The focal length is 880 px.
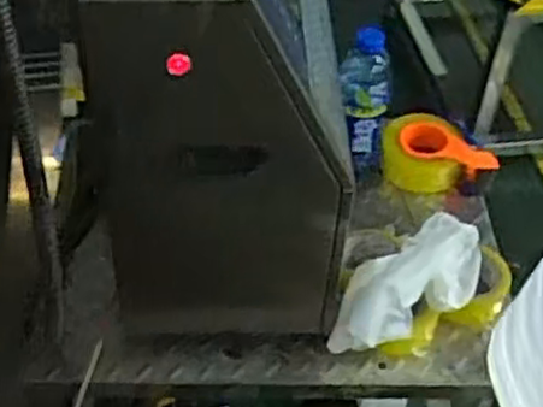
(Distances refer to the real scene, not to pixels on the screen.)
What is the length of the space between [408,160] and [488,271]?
0.694 feet

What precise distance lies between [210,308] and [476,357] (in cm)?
34.0

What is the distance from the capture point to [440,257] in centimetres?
109.5

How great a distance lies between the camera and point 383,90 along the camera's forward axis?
1.25 m

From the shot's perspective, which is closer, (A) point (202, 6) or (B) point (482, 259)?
(A) point (202, 6)

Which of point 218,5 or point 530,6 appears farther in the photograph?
point 530,6

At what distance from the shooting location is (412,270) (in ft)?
3.56

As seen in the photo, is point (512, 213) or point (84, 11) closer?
point (84, 11)

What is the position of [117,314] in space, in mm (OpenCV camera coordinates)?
(-201, 145, 1138)

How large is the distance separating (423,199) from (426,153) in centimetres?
6.8

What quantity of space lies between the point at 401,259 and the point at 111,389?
1.300ft

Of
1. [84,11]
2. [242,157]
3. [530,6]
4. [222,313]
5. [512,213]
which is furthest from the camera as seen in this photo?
[512,213]

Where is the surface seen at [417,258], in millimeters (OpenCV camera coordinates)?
(179, 67, 1101)

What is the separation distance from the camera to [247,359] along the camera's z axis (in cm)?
111.0

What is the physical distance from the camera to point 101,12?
30.05 inches

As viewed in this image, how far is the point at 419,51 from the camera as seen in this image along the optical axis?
2.30 metres

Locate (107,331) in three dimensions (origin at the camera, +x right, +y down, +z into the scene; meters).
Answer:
(-0.209, 0.163, 1.112)

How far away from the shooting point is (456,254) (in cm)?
113.2

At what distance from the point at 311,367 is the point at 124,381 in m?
0.23

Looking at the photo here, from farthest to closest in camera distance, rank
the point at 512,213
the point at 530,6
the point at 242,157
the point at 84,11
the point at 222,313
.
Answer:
the point at 512,213 > the point at 530,6 > the point at 222,313 > the point at 242,157 > the point at 84,11

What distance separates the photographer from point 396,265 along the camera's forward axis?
3.553 ft

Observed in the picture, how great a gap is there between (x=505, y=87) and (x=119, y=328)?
3.676 feet

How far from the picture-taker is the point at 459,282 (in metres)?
1.13
